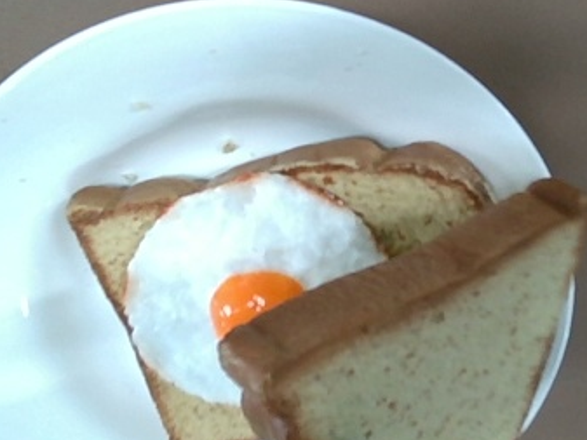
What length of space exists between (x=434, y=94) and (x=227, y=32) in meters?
0.066

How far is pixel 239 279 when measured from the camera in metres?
0.213

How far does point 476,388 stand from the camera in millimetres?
202

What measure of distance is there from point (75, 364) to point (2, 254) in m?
0.051

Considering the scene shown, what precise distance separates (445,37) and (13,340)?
0.601ft

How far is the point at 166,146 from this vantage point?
22.8cm

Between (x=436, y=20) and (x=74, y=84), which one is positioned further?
(x=436, y=20)

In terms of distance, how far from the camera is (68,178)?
225 mm

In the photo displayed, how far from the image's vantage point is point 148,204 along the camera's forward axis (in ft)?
0.718

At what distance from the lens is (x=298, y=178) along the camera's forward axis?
0.214m

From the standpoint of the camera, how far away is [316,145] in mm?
227

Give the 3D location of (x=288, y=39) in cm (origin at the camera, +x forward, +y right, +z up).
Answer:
(20.3, -0.1, 5.4)

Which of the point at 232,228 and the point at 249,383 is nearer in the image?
the point at 249,383

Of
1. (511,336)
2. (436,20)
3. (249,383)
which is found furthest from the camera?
(436,20)

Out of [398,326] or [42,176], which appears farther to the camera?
[42,176]

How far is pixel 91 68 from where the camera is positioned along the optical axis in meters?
0.201

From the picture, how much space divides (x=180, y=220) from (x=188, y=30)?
0.056 m

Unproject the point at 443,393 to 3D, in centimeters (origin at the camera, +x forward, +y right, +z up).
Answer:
(19.4, 4.4, -5.1)

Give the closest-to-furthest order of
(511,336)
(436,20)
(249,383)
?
(249,383), (511,336), (436,20)

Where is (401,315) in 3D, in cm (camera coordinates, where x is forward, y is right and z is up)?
(17.5, 2.8, -2.5)

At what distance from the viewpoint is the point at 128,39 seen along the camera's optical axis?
0.197 meters

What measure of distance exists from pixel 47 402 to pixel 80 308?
36mm

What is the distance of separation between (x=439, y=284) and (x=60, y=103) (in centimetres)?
12.2
